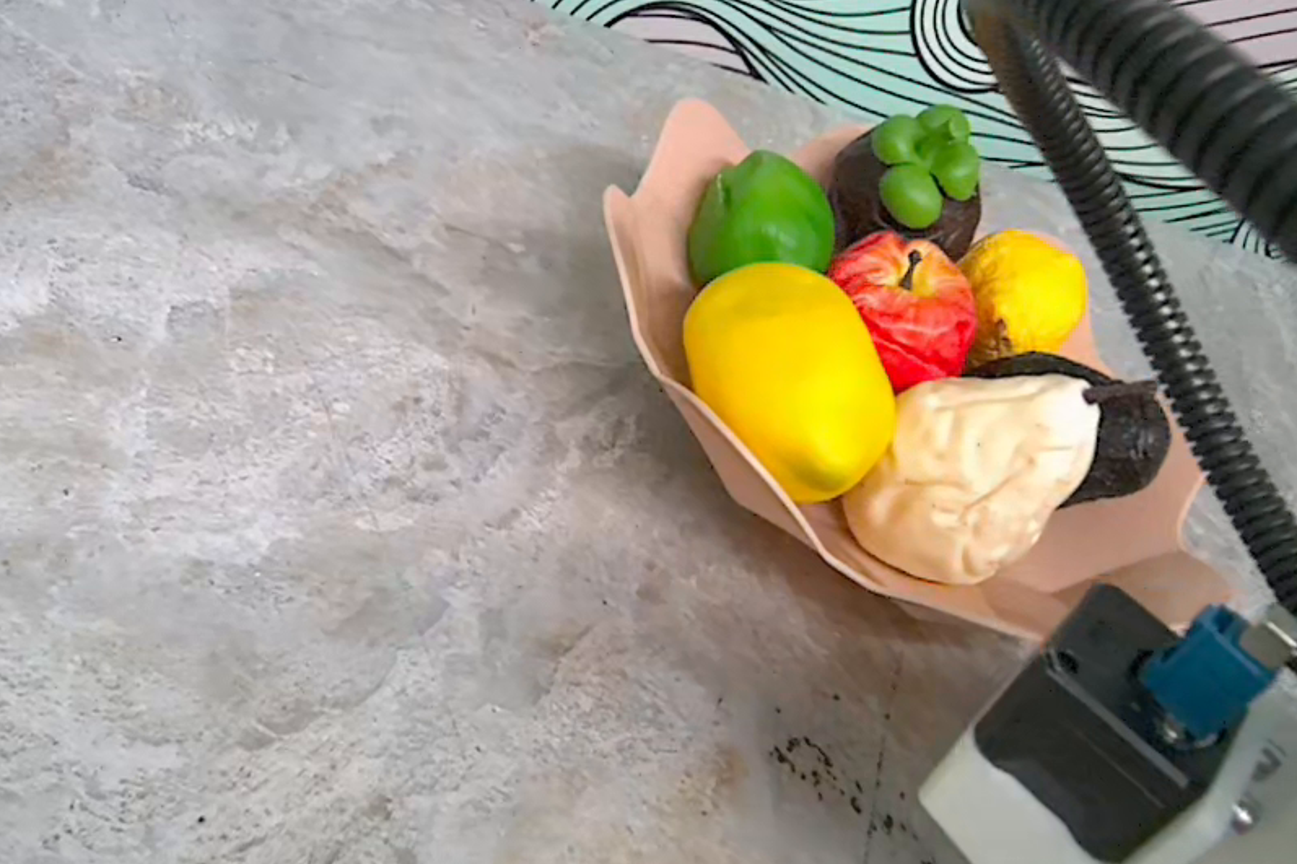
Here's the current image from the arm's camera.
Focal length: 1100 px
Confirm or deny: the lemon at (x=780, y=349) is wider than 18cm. No
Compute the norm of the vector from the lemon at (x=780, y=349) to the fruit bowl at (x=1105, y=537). Just about 157mm.
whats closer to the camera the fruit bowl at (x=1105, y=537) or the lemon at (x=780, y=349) The lemon, I think.
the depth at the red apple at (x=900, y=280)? The depth is 406mm.
